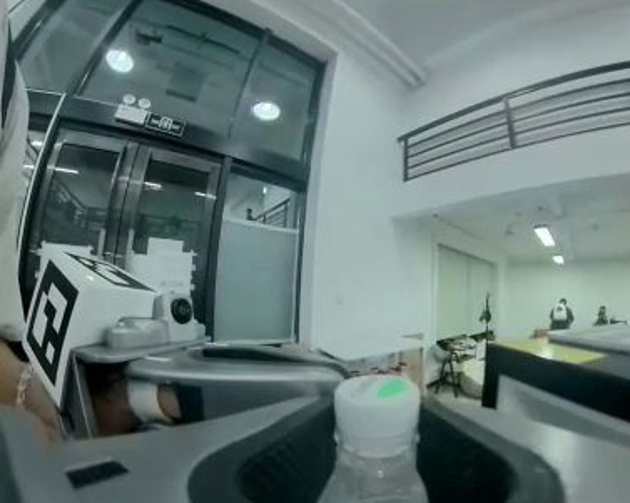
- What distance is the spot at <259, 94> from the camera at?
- 289.0 cm
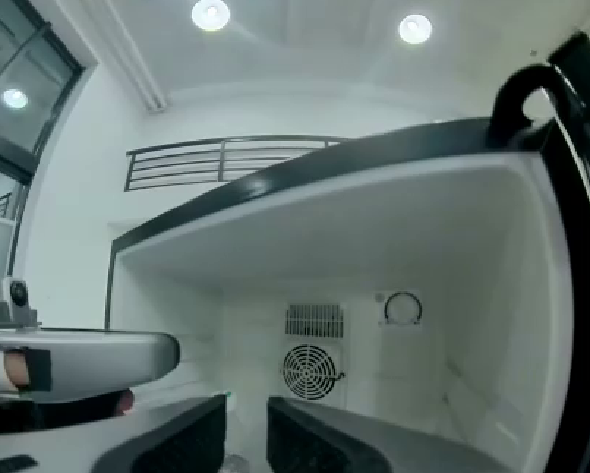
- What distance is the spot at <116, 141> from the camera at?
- 276.8 cm
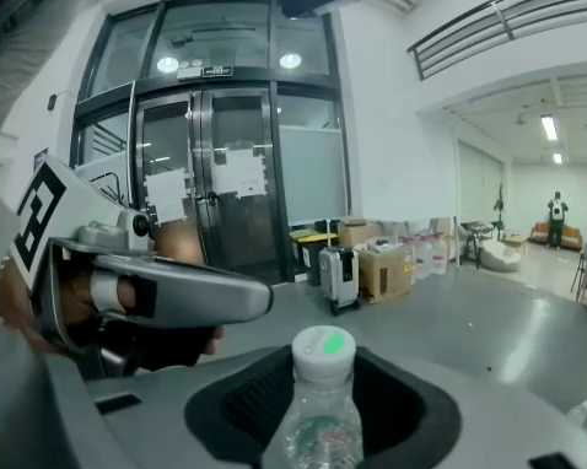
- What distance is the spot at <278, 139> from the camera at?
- 216.7 cm
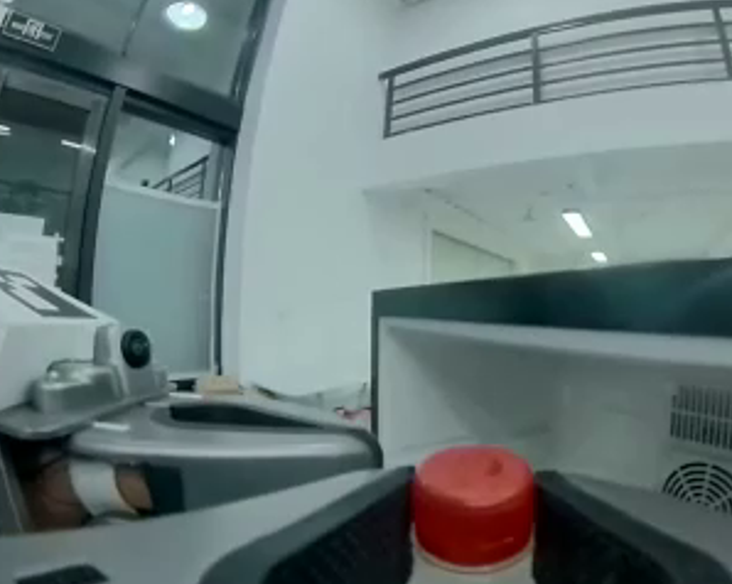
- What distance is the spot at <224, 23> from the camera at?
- 277.7 cm
